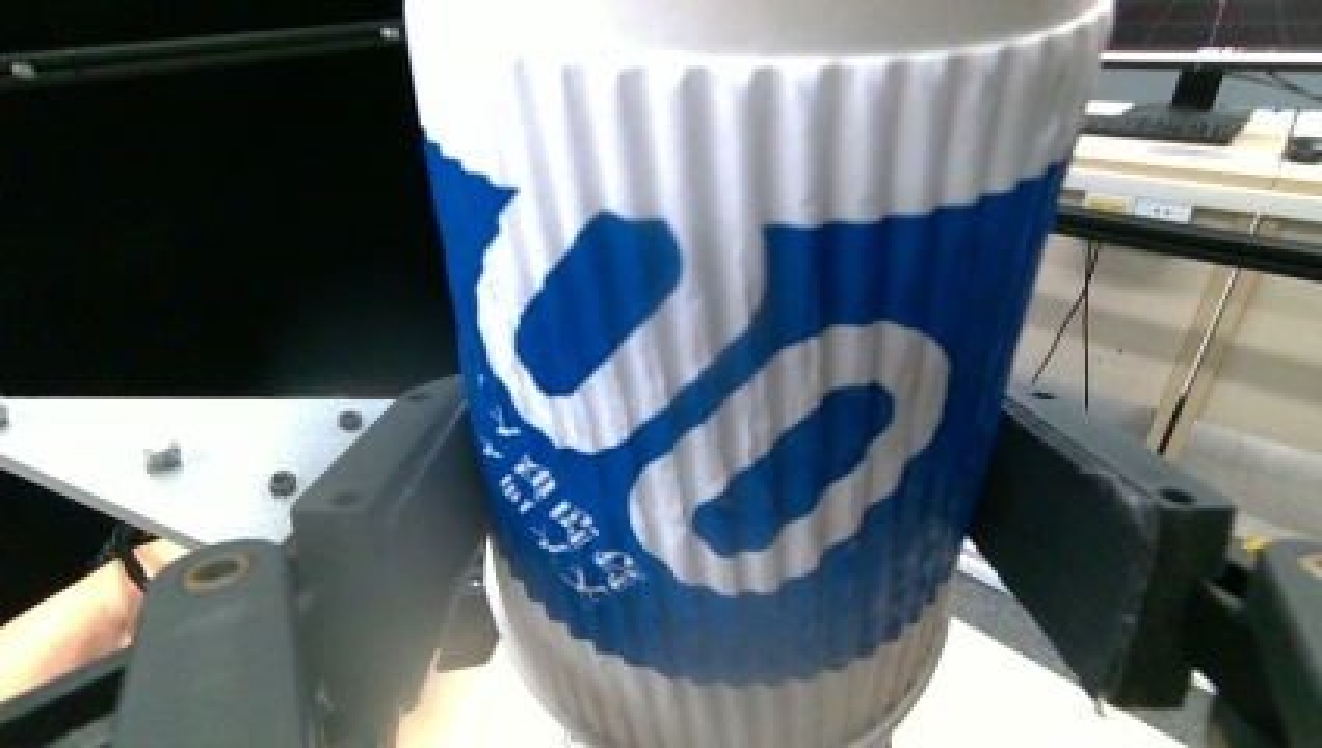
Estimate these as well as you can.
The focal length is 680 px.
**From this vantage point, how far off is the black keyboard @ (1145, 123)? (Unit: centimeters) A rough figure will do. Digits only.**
146

